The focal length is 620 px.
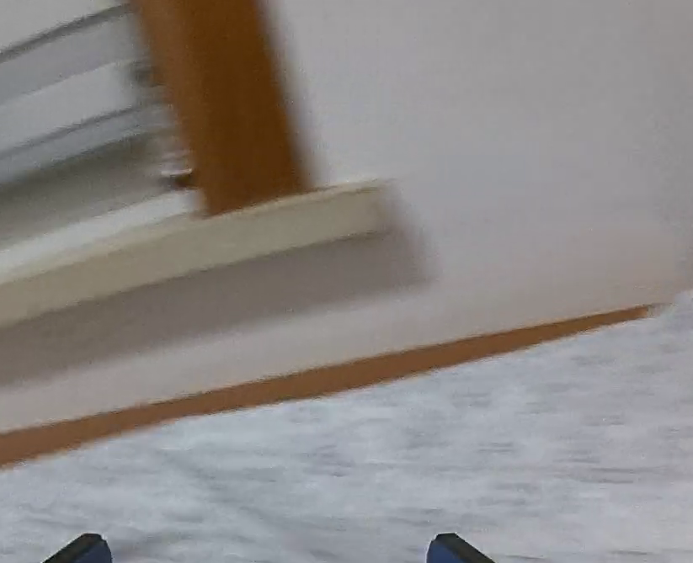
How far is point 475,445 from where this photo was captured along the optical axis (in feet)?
0.912

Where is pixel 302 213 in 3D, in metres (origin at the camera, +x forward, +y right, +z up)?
(0.396, -0.026, 0.043)

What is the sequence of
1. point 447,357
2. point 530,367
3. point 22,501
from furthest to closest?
point 447,357 > point 530,367 > point 22,501

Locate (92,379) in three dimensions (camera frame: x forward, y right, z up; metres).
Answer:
(0.434, -0.185, -0.068)

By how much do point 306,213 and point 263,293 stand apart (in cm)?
7.4

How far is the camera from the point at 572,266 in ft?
1.511

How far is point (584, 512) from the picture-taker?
0.208 meters

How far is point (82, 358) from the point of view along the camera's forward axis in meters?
0.431

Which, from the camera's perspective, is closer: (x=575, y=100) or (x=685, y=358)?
(x=685, y=358)

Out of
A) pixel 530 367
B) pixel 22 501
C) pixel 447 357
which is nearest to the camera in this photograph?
pixel 22 501

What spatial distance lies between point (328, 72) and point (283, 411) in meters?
0.227

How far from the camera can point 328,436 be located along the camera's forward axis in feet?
1.034

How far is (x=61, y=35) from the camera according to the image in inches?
17.76

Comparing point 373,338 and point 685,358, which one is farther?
point 373,338

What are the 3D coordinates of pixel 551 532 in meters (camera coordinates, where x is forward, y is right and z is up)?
(0.201, 0.074, -0.083)

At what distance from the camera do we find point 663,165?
0.456 metres

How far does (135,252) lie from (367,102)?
184 mm

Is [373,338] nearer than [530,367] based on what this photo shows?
No

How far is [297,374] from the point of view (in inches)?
17.13

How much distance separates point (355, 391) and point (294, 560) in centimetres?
15.5

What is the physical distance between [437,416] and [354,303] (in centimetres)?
14.8

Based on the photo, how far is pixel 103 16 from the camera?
1.487 feet

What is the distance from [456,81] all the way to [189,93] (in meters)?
0.181
